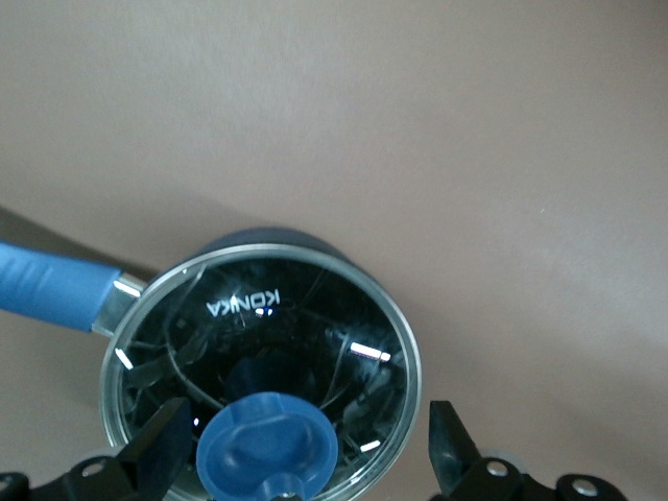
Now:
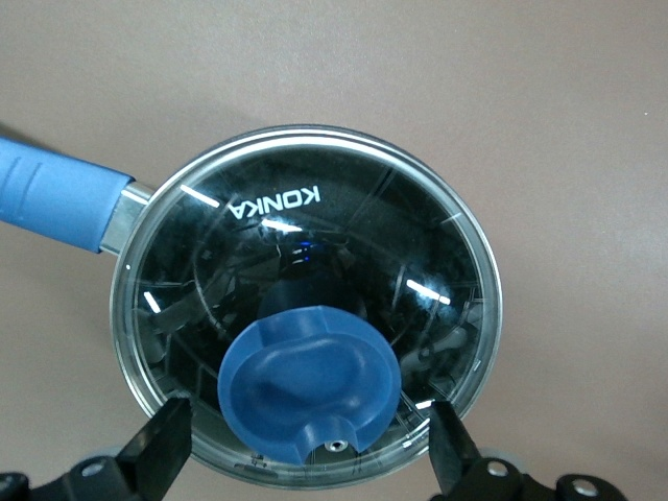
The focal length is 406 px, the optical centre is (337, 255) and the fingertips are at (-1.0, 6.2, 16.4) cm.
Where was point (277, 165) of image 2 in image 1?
[246, 272]
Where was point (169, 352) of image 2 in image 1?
[138, 405]
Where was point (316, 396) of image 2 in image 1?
[272, 458]
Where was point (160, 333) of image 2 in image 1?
[131, 387]
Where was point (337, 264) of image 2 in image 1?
[292, 343]
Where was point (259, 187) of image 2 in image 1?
[231, 289]
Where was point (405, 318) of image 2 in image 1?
[346, 376]
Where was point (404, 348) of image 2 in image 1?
[347, 400]
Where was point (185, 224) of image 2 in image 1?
[167, 313]
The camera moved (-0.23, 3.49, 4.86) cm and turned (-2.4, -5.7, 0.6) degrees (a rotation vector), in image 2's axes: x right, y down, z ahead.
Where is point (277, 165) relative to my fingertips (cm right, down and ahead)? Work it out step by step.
In image 1: (246, 272)
Lens distortion: small
With the camera's turn undone = (246, 272) rotated by (2.4, 5.7, -0.6) degrees = (288, 256)
Shift in y = 256 - 165 = 91 px
Pixels from centre = 256 - 255 = 1 px
Depth = (focal length · move down - pixels from centre · move ahead) / shift = (406 · 3.49 - 1 · 4.86) / 91 = (1416.94 - 4.86) / 91 = 1412.08 / 91 = 15.5 cm
Right of the camera = (x - centre x) · depth / focal length = (277 - 337) · 15.5 / 406 = -2.3 cm
Down from the camera = (y - centre y) · depth / focal length = (165 - 255) · 15.5 / 406 = -3.4 cm
Offset = (right, down, depth) - fingertips = (-2.3, -3.4, 15.5) - (-1.0, 6.2, 16.4) = (-1.3, -9.6, -0.9) cm
Between the fingers? no
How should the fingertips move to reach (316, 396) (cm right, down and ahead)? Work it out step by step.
In image 1: (272, 458)
Lens distortion: small
With the camera's turn undone = (272, 458) rotated by (2.4, 5.7, -0.6) degrees = (316, 436)
Shift in y = 436 - 396 = 40 px
Pixels from centre = 436 - 255 = 181 px
Depth = (focal length · move down - pixels from centre · move ahead) / shift = (406 · 3.49 - 181 · 4.86) / 40 = (1416.94 - 879.66) / 40 = 537.28 / 40 = 13.4 cm
Right of the camera = (x - centre x) · depth / focal length = (316 - 337) · 13.4 / 406 = -0.7 cm
Down from the camera = (y - centre y) · depth / focal length = (396 - 255) · 13.4 / 406 = 4.7 cm
Offset = (right, down, depth) - fingertips = (-0.7, 4.7, 13.4) - (-1.0, 6.2, 16.4) = (0.3, -1.5, -3.0) cm
Between the fingers? maybe
